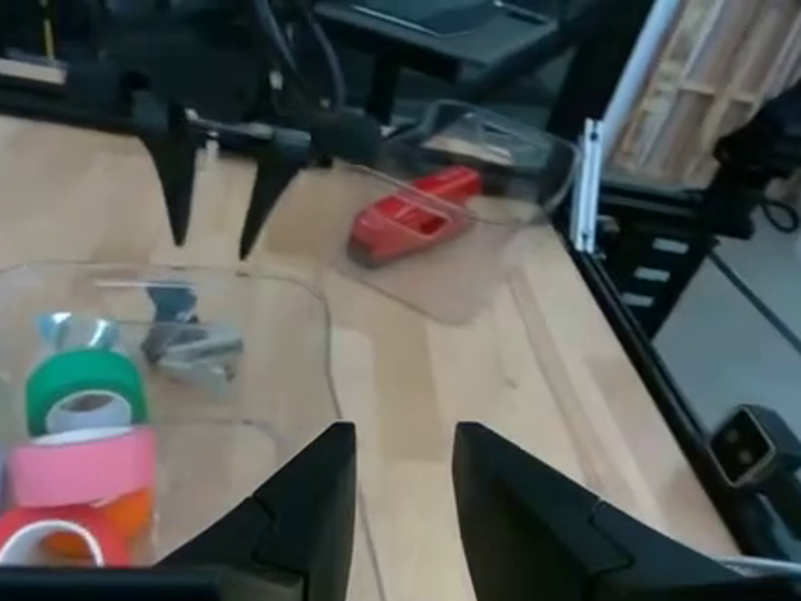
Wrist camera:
(1) Tell me the width of the plain pink roll at (88, 465) in the real world.
A. 7 millimetres B. 15 millimetres C. 3 millimetres D. 32 millimetres
Solution: D. 32 millimetres
(2) Depth of the plain pink roll at (88, 465) from the viewer?
A. 709 millimetres B. 258 millimetres C. 427 millimetres
Solution: B. 258 millimetres
